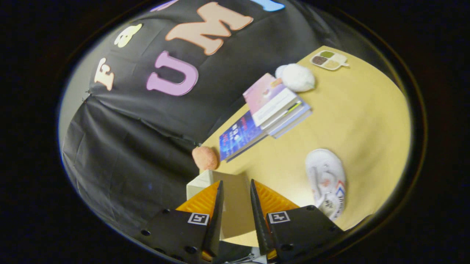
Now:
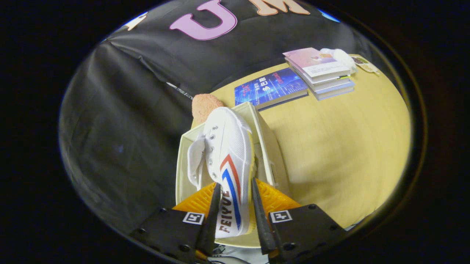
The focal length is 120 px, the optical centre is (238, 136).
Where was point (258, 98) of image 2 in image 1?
[232, 147]
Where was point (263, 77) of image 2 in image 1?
[235, 124]
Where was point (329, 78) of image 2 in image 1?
[277, 116]
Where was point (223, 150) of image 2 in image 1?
hidden
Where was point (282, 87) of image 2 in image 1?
[246, 134]
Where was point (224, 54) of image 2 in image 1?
[204, 104]
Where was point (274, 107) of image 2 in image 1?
[245, 152]
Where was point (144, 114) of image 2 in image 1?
[162, 166]
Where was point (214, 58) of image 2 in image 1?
[199, 110]
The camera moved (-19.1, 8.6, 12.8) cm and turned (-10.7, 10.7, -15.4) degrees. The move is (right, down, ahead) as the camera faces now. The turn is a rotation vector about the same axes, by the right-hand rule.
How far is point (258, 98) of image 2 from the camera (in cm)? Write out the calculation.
Same point in image 1: (232, 147)
Lens distortion: too large to triangulate
Estimated depth ≈ 38.5 cm
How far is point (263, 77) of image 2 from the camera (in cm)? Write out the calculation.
Same point in image 1: (235, 124)
Lens distortion: too large to triangulate
Estimated depth ≈ 42.9 cm
